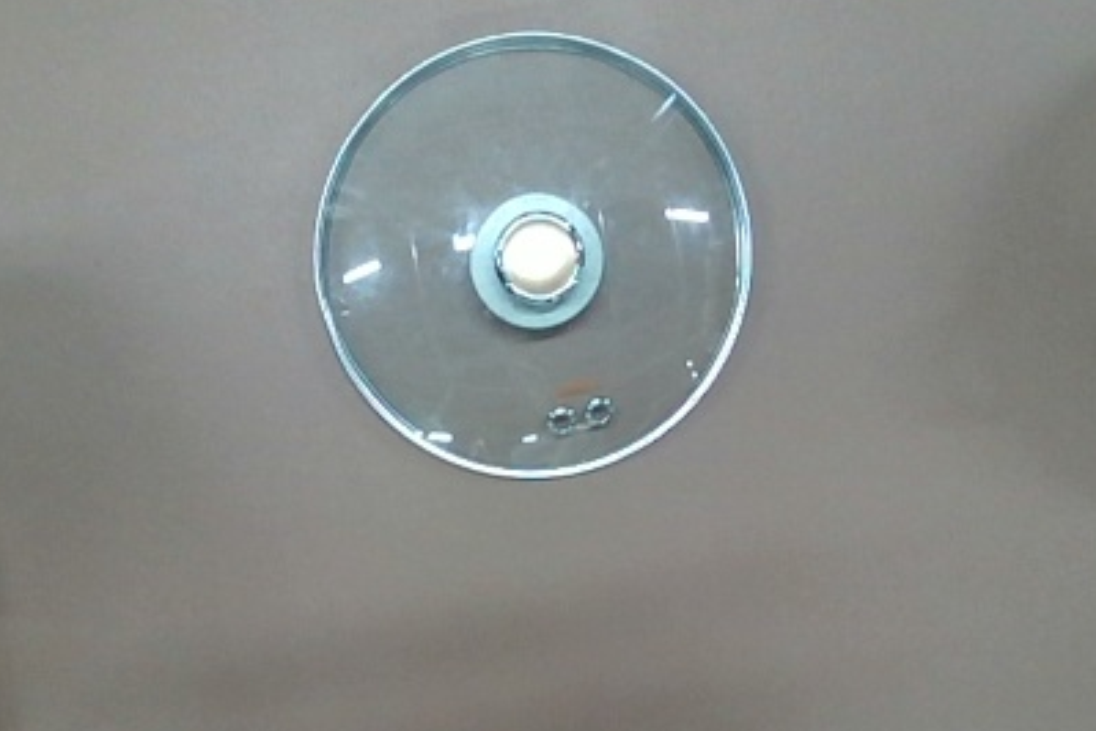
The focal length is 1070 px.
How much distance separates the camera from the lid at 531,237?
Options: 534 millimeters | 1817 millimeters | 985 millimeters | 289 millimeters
534 millimeters
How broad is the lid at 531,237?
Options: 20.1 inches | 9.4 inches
9.4 inches
